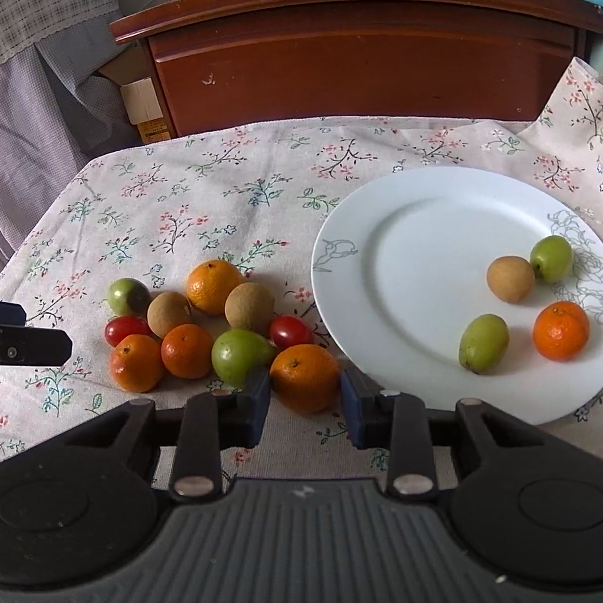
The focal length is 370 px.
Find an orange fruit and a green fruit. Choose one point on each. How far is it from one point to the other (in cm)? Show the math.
Orange fruit: at (303, 373), depth ≈ 13.8 cm
Green fruit: at (484, 342), depth ≈ 16.0 cm
Gap across the image ≈ 8.6 cm
Depth gap = 16.0 - 13.8 = 2.2 cm
Distance = √(gap across the image² + depth gap²) = √(8.6² + 2.2²) = 8.9 cm
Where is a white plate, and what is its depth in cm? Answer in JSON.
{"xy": [403, 254], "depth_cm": 23.0}
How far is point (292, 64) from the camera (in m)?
0.314
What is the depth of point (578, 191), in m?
0.252
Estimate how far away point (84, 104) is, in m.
0.452
